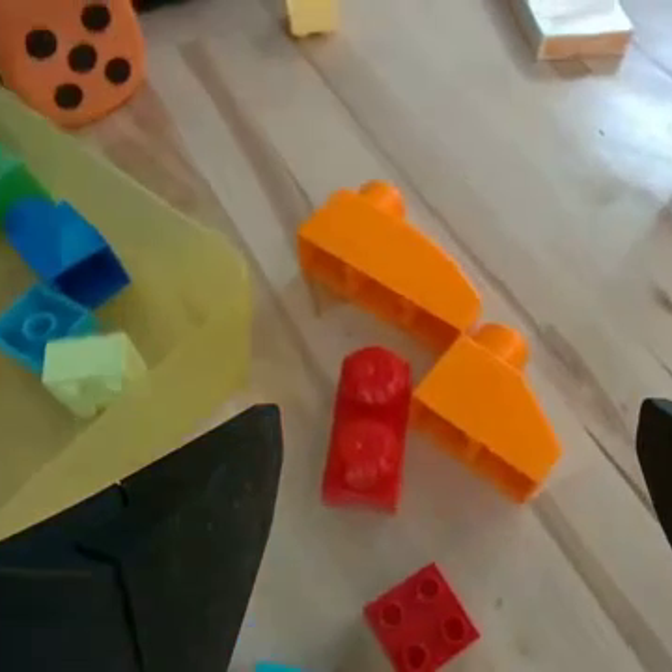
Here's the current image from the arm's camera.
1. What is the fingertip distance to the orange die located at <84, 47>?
341 mm
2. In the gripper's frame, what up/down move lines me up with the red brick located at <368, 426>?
62 mm down
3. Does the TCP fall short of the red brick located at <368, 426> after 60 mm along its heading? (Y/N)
Y
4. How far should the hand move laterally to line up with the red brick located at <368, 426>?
29 mm to the left
